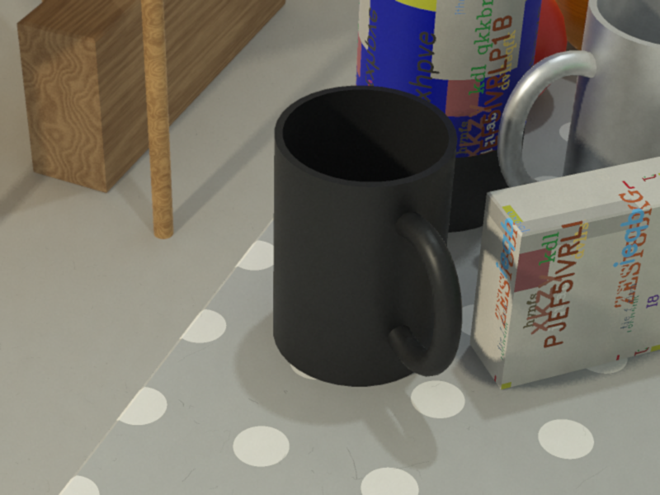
What's the depth to the mug at pixel x=365, y=237?
~21.1 inches
Compared to the surface at x=181, y=422, how much farther from the lens is the surface at x=95, y=216?
~62.2 inches
I wonder if the surface at x=337, y=467 is further away from the camera than the surface at x=195, y=190. Return a boolean.
false
From the viewpoint of this shot, is the surface at x=568, y=345 under 36 inches away? Return a boolean.
true
How far is the mug at pixel x=365, y=237 from the surface at x=403, y=72?
~4.2 inches
Estimate depth: the surface at x=413, y=84.
~24.3 inches
What's the spatial distance between the surface at x=568, y=345 and the surface at x=181, y=422?
~6.0 inches
